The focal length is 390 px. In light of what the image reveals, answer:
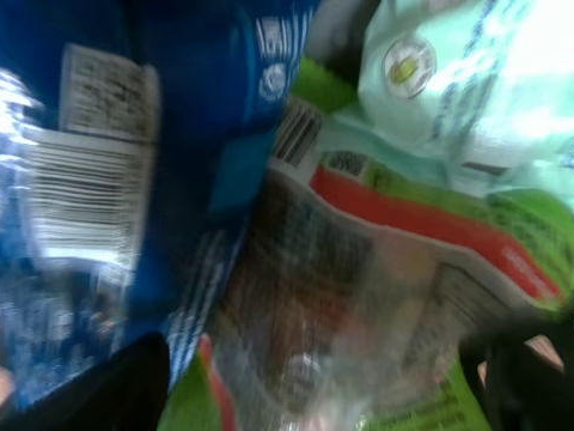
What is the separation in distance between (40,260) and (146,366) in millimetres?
38

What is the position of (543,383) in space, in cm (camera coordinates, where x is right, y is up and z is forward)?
(4.6, -3.0, 6.5)

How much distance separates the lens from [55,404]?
0.065m

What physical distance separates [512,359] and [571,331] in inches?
2.17

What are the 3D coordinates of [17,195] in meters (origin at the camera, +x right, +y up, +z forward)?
(-0.060, 0.004, 0.092)

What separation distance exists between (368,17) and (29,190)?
0.307 ft

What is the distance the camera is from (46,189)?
92 millimetres

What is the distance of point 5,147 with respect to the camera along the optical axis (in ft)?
0.294

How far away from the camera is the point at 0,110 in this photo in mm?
88

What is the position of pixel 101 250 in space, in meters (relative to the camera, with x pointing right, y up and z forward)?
(-0.045, -0.009, 0.099)

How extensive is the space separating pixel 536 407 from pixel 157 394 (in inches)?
3.09

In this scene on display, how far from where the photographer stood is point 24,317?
103 mm

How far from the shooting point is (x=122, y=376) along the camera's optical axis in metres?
0.077

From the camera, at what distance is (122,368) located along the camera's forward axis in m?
0.078

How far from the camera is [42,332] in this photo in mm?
103

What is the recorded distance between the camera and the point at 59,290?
0.101m
